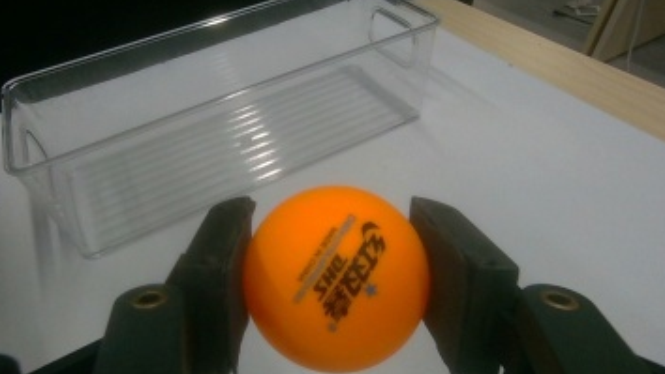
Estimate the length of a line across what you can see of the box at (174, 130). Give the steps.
True size ≈ 24.3 cm
Opposite edges: (18, 178), (428, 53)
Size in pixels = √((428 − 18)² + (178 − 53)²) = 429 px
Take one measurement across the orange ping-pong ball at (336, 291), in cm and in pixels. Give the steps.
True size ≈ 3.6 cm
Opposite edges: (336, 187), (336, 371)
Size in pixels = 371 − 187 = 184 px
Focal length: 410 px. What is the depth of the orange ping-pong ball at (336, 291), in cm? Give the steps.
Depth = focal length × true size / size in pixels = 410 × 3.6 / 184 = 8.0 cm
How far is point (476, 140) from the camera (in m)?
0.286
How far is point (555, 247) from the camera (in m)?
0.223
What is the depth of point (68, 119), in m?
0.276
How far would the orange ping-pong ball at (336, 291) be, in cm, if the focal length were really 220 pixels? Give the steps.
Depth = focal length × true size / size in pixels = 220 × 3.6 / 184 = 4.3 cm
